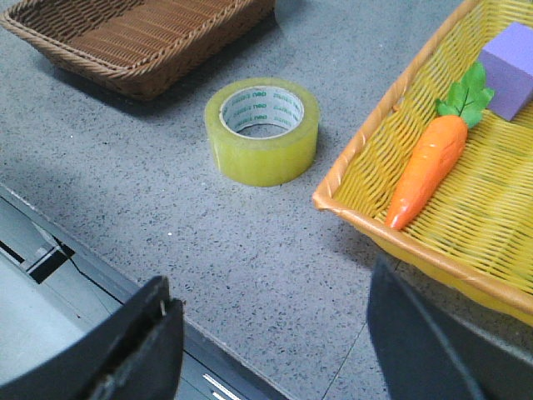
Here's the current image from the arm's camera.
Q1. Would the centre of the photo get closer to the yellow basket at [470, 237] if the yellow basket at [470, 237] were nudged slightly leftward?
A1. Yes.

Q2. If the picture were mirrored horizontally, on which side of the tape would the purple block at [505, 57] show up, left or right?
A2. Left.

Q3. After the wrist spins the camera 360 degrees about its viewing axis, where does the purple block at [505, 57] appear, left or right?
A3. Right.

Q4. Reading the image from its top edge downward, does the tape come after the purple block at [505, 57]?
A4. Yes.

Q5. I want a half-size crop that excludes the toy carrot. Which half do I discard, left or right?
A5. Right.

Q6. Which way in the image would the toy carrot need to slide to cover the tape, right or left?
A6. Left.

